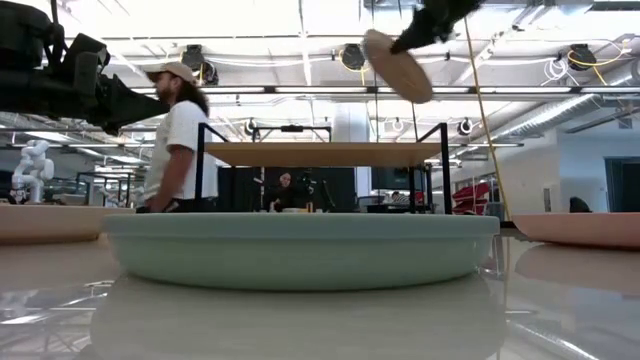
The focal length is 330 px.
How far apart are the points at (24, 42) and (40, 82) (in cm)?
5.5
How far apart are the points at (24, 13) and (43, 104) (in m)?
0.12
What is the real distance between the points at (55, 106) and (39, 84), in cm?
2.9
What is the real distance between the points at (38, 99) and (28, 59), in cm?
6.2
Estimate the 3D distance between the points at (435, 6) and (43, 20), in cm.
51.5
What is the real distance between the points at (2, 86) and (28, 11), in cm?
10.3
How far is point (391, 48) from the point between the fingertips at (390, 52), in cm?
0.8
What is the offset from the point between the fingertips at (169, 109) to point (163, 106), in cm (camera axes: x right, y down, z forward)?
-0.4, -0.2, -0.9
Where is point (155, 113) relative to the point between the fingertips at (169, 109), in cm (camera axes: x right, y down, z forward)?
-1.2, 0.9, -1.6
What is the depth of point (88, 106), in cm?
38.3
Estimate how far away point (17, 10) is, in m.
0.40
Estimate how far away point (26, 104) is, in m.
0.40
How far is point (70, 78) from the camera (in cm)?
36.0
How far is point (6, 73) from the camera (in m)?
0.39
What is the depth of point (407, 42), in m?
0.53
